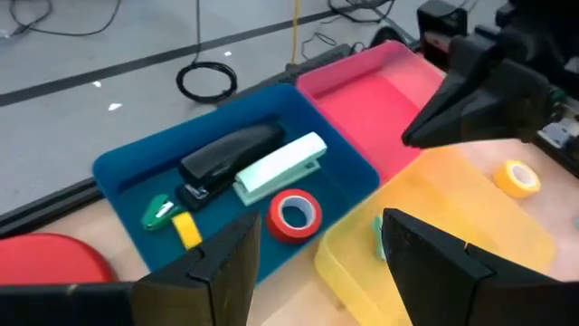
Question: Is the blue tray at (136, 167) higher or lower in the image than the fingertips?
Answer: Higher.

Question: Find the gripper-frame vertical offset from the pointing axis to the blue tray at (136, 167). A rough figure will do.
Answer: Down 2 inches.

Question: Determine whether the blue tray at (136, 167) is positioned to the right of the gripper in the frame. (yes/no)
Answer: No.

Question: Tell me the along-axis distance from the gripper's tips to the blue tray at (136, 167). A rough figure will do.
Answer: 8 inches.

